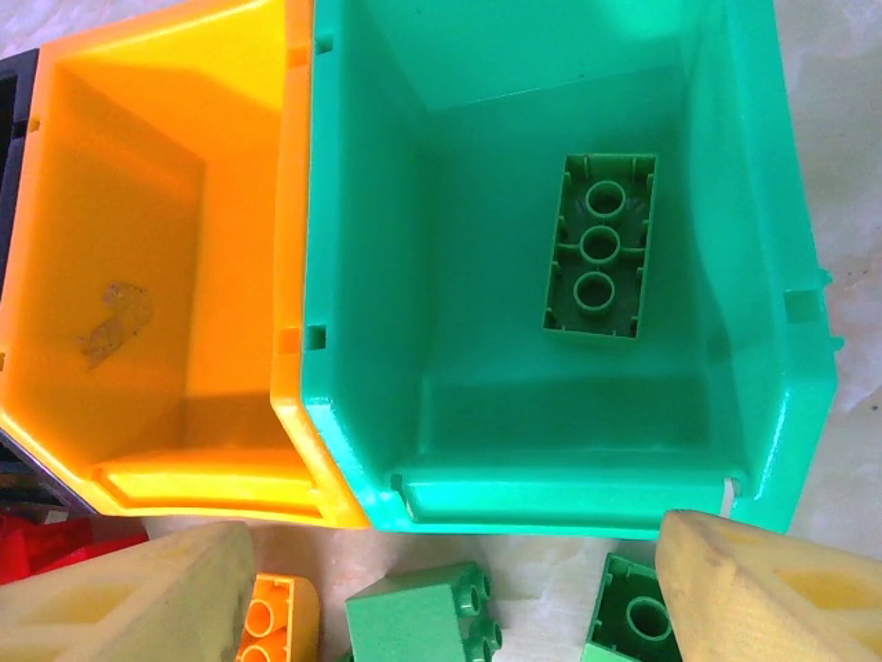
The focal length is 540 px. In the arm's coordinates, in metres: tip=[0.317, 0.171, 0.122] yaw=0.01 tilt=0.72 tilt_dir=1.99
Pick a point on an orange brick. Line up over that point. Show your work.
Orange brick: at (277, 622)
Spot straight below the gripper: (531, 504)
Offset right in the picture: about -0.101 m
Offset up in the picture: about -0.045 m
Picture right, in the arm's axes = (cos(yaw), sin(yaw)) = (cos(0.01), sin(0.01)) = (1.000, 0.010)
Picture up, in the arm's axes = (-sin(yaw), cos(yaw)) = (-0.010, 1.000)
Move = offset right * picture right + offset up * picture up = -0.101 * (1.000, 0.010) + (-0.045) * (-0.010, 1.000) = (-0.101, -0.046) m
New position = tip + move = (0.317, 0.171) + (-0.101, -0.046) = (0.216, 0.125) m
Distance to move = sqrt((-0.101)^2 + (-0.046)^2) = 0.111 m
Lined up to begin with (within 0.02 m)? 0.111 >= 0.02, so no
